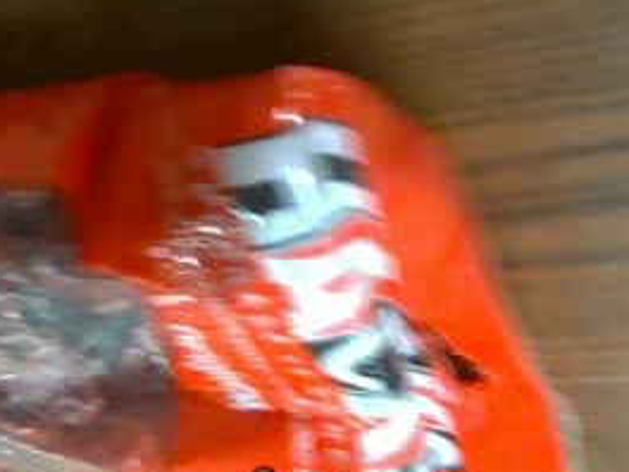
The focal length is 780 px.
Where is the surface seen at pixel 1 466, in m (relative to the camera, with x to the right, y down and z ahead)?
(-0.066, 0.049, 0.161)

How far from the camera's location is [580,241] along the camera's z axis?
0.443 ft

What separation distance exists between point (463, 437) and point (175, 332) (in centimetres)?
5.4

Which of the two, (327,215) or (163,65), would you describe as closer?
(327,215)

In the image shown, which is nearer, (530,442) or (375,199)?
(375,199)

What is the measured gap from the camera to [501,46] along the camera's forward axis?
12.2 cm

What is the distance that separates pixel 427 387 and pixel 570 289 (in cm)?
3.3

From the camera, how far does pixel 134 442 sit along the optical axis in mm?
145

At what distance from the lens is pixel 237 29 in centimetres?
13.4

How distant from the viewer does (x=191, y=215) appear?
0.374 ft

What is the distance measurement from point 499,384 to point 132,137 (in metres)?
0.075

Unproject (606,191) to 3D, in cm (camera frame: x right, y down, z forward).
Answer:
(4.8, -0.7, 12.9)

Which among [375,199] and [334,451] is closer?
[375,199]

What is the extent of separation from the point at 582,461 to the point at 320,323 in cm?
7.4

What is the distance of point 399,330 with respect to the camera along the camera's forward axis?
0.124 meters

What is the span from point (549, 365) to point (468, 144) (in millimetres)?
48

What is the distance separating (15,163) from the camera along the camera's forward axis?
0.433ft

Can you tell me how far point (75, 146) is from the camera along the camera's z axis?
0.129 meters

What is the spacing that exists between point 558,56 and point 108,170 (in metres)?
0.073

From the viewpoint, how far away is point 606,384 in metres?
0.148

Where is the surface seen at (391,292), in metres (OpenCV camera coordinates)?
(0.012, 0.009, 0.120)
